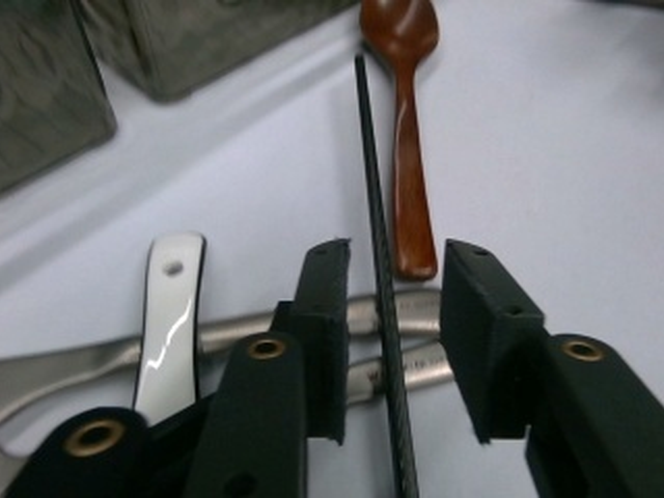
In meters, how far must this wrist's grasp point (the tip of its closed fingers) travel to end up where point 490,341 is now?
0.041

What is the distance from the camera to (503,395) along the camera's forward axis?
75 millimetres

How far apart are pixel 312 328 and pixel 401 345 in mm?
73

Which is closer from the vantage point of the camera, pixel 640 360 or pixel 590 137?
pixel 640 360

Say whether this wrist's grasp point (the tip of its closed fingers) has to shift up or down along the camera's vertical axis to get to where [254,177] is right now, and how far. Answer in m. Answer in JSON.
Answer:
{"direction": "up", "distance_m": 0.036}

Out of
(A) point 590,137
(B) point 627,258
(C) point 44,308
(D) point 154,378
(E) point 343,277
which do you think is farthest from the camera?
(A) point 590,137

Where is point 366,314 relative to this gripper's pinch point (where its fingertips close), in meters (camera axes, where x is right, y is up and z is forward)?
(-0.005, -0.013, 0.031)

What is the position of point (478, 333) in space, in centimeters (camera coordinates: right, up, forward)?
(2.6, -1.5, 7.9)

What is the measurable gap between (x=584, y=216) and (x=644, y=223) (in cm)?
2.8

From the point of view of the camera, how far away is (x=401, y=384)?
5.23 inches

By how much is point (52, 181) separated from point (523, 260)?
0.585 feet

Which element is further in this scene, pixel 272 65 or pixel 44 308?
pixel 272 65

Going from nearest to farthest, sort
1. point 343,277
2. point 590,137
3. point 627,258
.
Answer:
point 343,277 < point 627,258 < point 590,137

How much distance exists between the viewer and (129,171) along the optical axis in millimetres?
176

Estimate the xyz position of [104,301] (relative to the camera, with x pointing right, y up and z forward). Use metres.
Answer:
(-0.072, -0.017, 0.146)

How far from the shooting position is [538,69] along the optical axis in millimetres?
241

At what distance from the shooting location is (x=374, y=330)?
5.61 inches

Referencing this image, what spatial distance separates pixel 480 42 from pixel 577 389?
9.48 inches

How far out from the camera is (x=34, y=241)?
15.6 cm

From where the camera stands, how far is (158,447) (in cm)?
6.2

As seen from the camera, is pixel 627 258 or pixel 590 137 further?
pixel 590 137

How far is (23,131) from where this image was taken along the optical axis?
0.153m

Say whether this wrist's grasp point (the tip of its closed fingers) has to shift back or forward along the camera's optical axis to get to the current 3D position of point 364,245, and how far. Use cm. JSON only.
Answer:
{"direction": "forward", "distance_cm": 5.4}

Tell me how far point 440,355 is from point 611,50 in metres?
0.236

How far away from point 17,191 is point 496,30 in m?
0.254

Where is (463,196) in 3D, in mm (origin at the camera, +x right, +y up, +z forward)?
(55, 22, 184)

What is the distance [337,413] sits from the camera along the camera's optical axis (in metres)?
0.080
